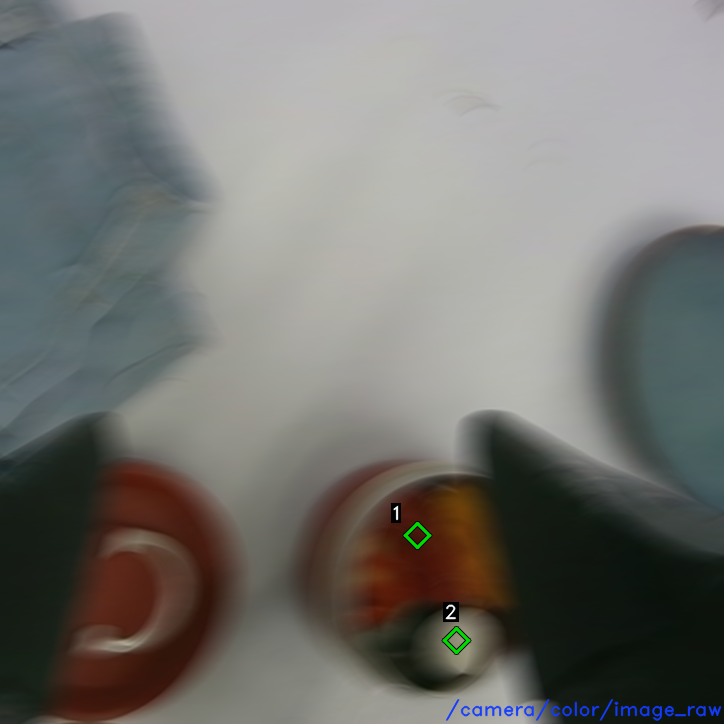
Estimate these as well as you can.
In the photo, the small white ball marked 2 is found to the right of the gripper.
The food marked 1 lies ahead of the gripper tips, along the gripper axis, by 48mm.
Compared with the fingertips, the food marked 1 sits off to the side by 63mm to the right.
